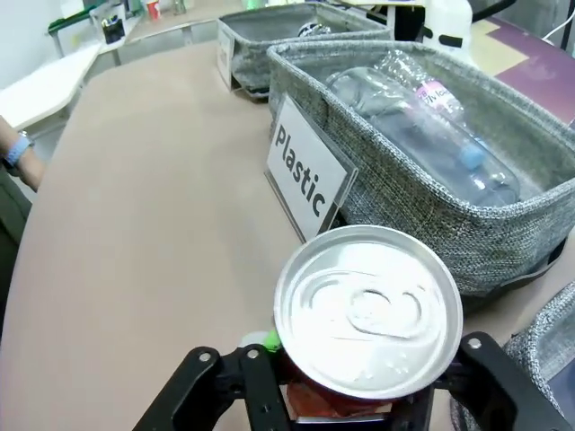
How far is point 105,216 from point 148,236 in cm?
6.5

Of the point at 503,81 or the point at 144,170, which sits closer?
the point at 144,170

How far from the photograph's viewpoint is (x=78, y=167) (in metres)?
0.36

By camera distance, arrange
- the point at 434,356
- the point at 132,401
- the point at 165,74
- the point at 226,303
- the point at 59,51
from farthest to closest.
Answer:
the point at 59,51, the point at 165,74, the point at 226,303, the point at 132,401, the point at 434,356

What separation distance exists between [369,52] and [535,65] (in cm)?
72.8

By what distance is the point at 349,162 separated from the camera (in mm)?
193

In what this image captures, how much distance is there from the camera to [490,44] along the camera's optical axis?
29.57 inches

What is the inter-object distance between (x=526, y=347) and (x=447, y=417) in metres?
0.08

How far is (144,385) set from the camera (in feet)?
0.59

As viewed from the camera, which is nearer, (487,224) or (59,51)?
(487,224)

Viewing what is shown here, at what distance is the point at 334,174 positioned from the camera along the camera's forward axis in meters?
0.21

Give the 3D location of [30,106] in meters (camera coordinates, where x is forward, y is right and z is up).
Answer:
(0.628, -0.681, 0.302)

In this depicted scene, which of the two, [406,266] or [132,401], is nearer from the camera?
[406,266]

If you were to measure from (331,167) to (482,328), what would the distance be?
0.16 meters

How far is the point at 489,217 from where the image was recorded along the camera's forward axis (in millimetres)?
120

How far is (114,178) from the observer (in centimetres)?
33.3

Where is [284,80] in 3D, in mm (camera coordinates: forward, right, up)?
(261, -3, 120)

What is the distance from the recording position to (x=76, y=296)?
0.23 metres

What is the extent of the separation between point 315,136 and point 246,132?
0.17 m

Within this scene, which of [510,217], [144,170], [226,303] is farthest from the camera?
[144,170]

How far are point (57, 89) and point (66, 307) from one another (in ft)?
2.47

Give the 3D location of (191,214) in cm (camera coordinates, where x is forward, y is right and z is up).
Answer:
(28.6, -8.7, 0.6)

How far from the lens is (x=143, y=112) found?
17.28 inches
